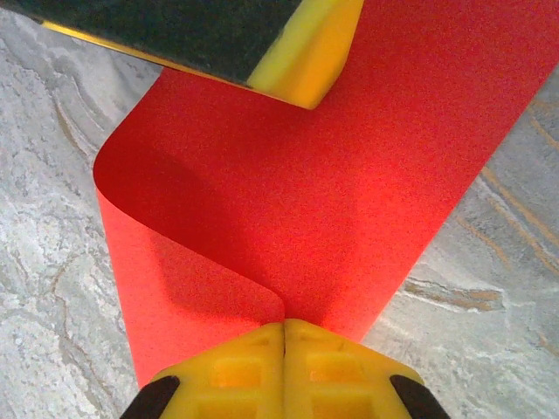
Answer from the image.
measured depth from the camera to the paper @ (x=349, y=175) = 94 mm
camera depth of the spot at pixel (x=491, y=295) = 88 mm
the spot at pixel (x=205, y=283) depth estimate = 104 mm
